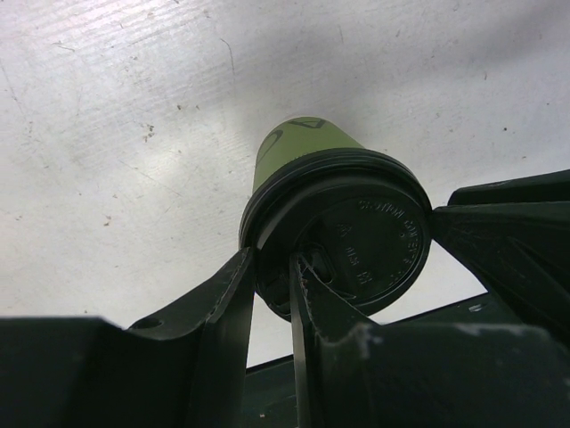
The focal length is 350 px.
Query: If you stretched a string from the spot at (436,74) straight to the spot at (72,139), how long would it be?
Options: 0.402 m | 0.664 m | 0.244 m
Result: 0.244 m
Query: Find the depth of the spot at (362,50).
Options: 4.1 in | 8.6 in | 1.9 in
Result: 8.6 in
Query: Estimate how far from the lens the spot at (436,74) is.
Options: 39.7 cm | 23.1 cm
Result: 23.1 cm
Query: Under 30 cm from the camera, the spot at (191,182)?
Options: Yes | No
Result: Yes
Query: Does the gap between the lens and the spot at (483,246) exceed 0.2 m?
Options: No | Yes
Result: No
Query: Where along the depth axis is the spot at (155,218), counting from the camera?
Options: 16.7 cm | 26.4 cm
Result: 26.4 cm
